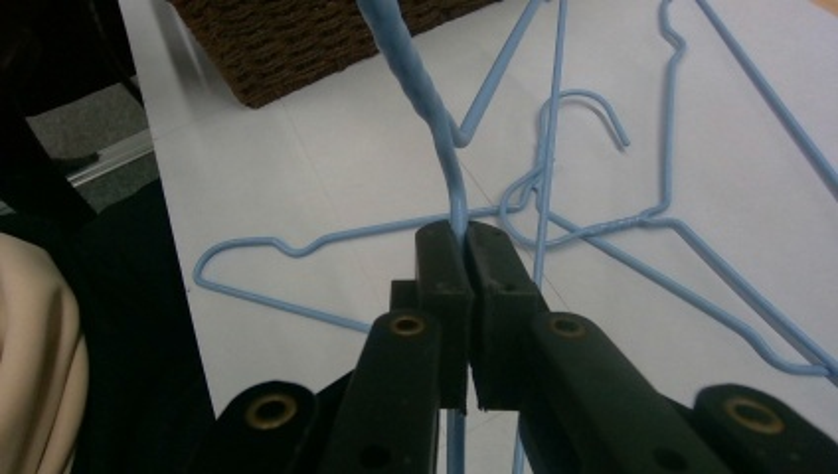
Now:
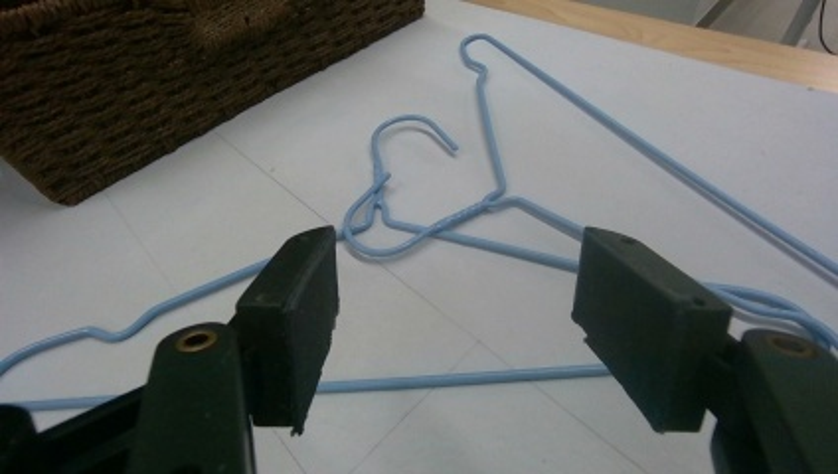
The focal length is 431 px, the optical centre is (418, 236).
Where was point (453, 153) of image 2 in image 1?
[623, 148]
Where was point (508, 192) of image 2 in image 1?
[670, 211]
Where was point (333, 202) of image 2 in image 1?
[490, 171]
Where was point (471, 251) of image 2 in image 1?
[616, 265]
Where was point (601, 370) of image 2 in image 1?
hidden
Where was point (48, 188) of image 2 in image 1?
[240, 92]
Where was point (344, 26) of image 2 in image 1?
out of view
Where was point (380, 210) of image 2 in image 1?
[535, 193]
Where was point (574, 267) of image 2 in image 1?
[715, 314]
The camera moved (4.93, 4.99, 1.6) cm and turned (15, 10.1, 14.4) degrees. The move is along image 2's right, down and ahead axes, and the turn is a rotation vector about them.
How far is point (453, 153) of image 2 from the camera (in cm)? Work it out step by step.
Same point in image 1: (623, 148)
Lens distortion: small
With the camera's turn undone = (623, 148) rotated by (-15, -10.1, -14.4) degrees = (520, 228)
Shift in y = 228 - 153 = 75 px
Pixels from centre = 228 - 236 = -8 px
Depth = (focal length · move down - pixels from centre · move ahead) / shift = (431 · 4.99 - (-8) · 1.6) / 75 = (2150.69 - (-12.8)) / 75 = 2163.49 / 75 = 28.8 cm
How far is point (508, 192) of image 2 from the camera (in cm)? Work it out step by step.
Same point in image 1: (670, 211)
Lens distortion: small
With the camera's turn undone = (670, 211) rotated by (-15, -10.1, -14.4) degrees = (578, 273)
Shift in y = 273 - 192 = 81 px
Pixels from centre = 273 - 236 = 37 px
Depth = (focal length · move down - pixels from centre · move ahead) / shift = (431 · 4.99 - 37 · 1.6) / 81 = (2150.69 - 59.2) / 81 = 2091.49 / 81 = 25.8 cm
